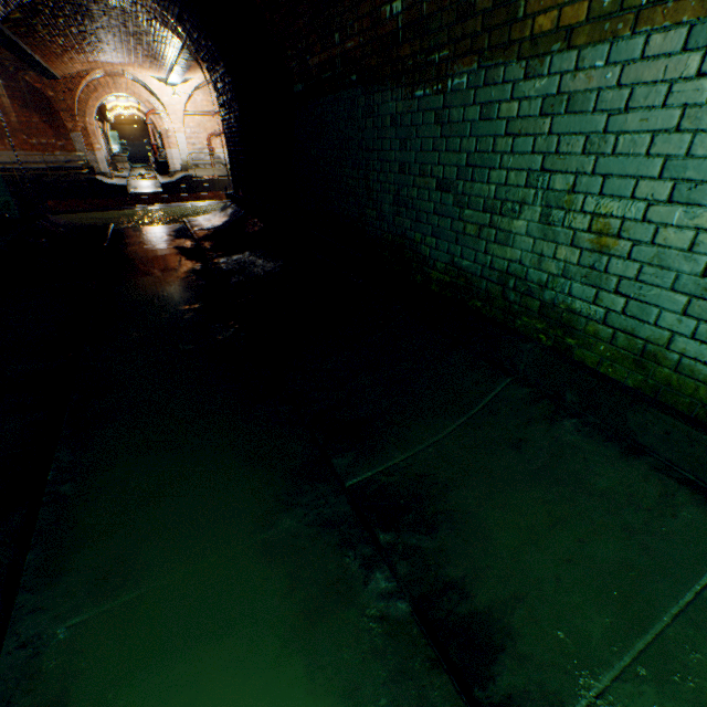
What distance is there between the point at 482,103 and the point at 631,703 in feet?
10.1

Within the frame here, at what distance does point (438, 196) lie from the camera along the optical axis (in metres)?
2.90

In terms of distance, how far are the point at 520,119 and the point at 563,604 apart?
2553mm

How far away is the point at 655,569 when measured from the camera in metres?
1.52

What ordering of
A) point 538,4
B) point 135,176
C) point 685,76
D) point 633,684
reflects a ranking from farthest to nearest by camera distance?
point 135,176
point 538,4
point 685,76
point 633,684

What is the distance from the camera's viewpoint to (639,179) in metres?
1.69

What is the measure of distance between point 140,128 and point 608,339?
55.3m

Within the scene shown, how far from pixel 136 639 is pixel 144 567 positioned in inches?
13.0

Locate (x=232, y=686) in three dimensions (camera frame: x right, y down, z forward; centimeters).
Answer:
(-48, 134, 142)

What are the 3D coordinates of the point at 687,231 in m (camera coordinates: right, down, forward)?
(1.49, -0.54, 1.58)

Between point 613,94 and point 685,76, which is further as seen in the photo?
point 613,94

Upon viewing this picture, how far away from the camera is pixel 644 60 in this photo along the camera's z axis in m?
1.56

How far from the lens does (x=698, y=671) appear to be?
1.29 meters

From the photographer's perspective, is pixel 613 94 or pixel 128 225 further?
pixel 128 225

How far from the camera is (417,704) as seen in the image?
1.37m

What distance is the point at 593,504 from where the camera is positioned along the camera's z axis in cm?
177

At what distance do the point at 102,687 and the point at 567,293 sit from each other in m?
2.95

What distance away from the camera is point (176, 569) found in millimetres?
1809

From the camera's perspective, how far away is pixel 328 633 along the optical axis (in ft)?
5.15

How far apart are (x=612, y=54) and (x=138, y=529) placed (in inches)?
135

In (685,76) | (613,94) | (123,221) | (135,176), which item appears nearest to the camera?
(685,76)

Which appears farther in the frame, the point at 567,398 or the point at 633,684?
the point at 567,398

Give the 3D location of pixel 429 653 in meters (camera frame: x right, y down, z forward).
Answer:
(0.32, 1.28, 1.51)
